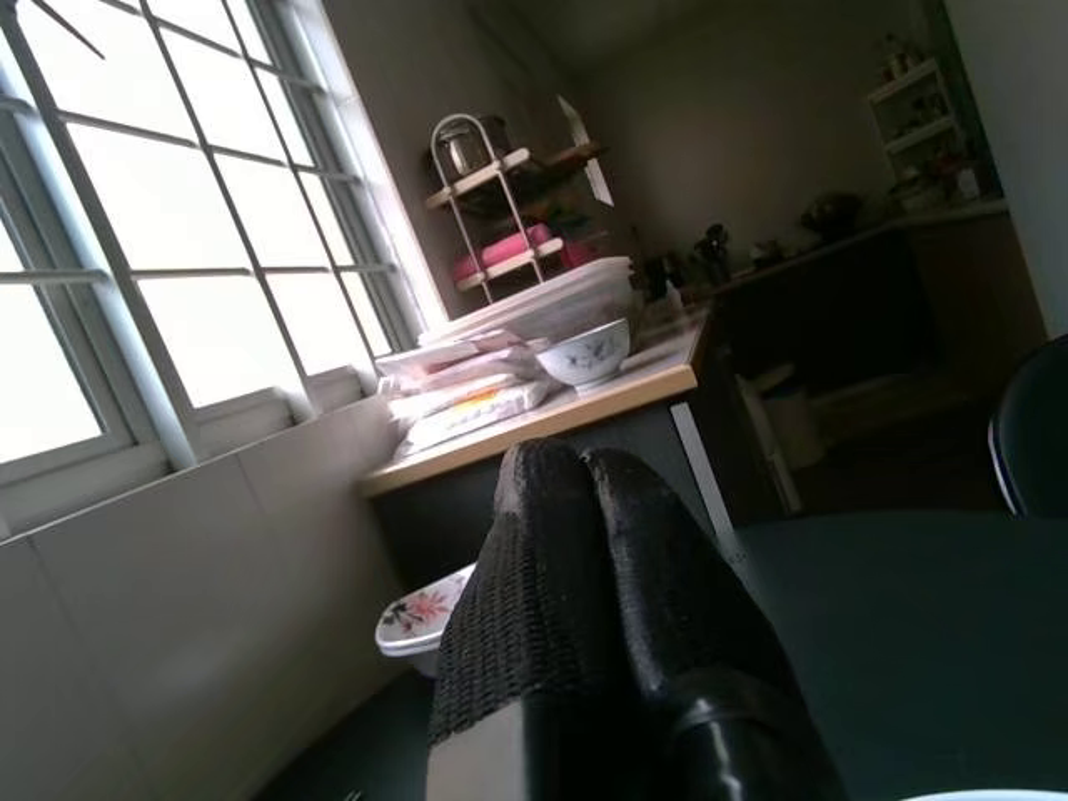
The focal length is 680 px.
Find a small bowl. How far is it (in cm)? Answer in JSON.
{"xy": [584, 359], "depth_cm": 76.5}
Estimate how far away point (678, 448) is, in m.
0.70
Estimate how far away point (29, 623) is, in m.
0.43
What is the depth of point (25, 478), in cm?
54.3
